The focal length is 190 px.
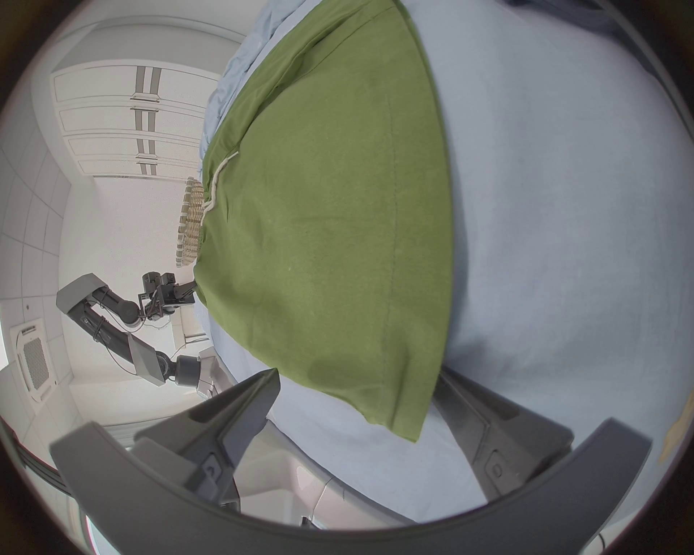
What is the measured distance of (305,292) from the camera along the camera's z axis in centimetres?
11.5

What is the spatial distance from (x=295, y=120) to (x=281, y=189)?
61mm

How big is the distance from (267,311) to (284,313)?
0.02 meters

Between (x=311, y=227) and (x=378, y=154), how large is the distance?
56 mm

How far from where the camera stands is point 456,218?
60 millimetres

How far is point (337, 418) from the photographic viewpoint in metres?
0.11

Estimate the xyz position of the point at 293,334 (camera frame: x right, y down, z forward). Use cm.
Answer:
(-3.5, 3.7, 12.0)

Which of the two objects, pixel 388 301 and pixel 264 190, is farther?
pixel 264 190

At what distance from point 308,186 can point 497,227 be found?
0.350 feet

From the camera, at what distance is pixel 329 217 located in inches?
4.02

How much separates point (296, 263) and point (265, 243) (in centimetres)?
5.0

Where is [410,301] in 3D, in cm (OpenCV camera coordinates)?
(2.7, 1.0, 7.6)

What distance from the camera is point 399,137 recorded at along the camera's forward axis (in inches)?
2.85

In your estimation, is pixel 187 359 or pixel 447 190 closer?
pixel 447 190

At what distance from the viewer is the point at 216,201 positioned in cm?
24.1

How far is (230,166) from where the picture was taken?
0.21 m

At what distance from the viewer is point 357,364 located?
0.09 m

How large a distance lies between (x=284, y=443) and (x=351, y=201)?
0.793 feet

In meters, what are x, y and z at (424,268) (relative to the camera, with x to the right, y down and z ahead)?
(0.032, -0.004, 0.072)

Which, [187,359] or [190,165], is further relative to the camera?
[190,165]

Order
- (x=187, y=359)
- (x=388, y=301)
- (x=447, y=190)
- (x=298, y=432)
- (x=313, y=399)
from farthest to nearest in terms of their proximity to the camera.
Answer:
(x=187, y=359)
(x=298, y=432)
(x=313, y=399)
(x=388, y=301)
(x=447, y=190)

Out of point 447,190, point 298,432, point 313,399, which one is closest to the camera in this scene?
point 447,190

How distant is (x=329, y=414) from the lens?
0.11 meters
